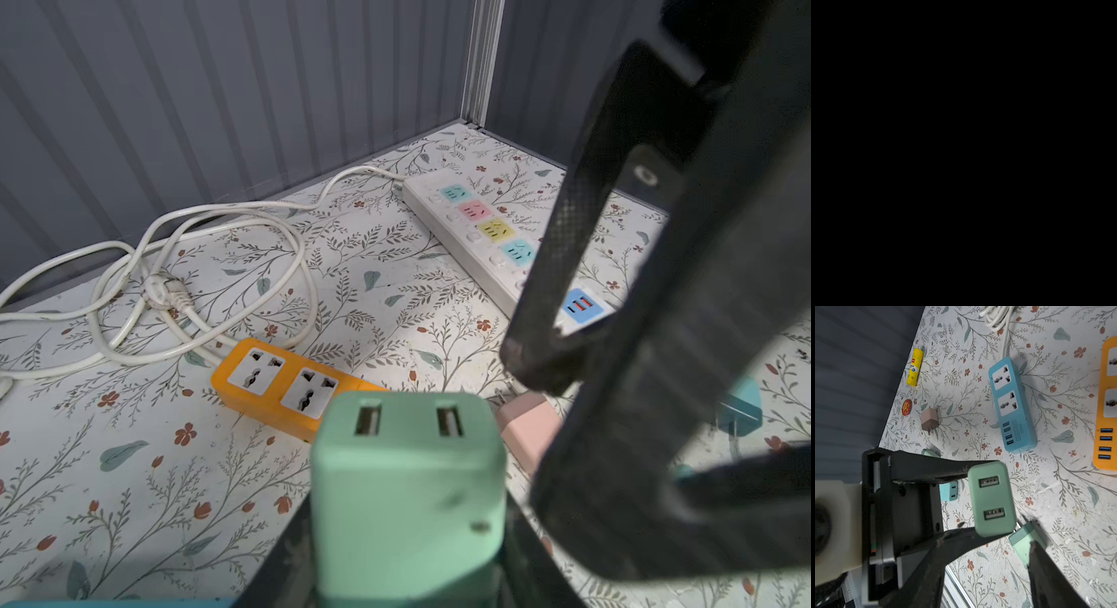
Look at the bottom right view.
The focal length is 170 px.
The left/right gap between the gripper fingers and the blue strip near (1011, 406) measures 4.5 cm right.
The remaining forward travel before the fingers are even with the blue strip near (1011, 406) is 23.2 cm.
